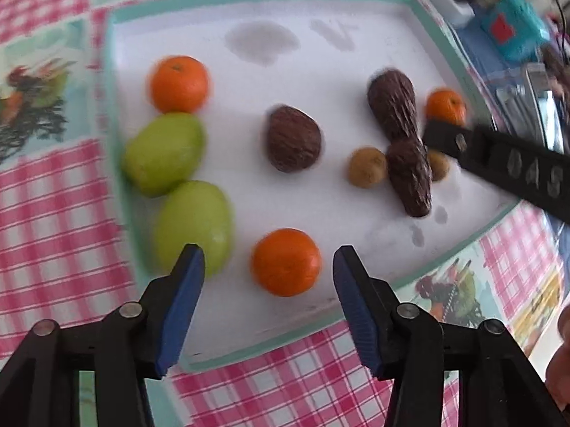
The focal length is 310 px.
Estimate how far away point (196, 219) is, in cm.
13.6
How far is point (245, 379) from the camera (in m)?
0.14
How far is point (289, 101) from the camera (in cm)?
20.8
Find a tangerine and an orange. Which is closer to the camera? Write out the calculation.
Tangerine: at (445, 105), depth ≈ 21.0 cm
Orange: at (286, 261), depth ≈ 14.1 cm
Compare the depths: 14.1 < 21.0
Answer: orange
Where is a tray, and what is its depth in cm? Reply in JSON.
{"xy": [309, 49], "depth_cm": 23.0}
